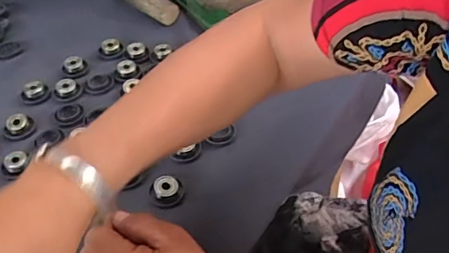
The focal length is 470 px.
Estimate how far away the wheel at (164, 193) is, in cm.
42.9
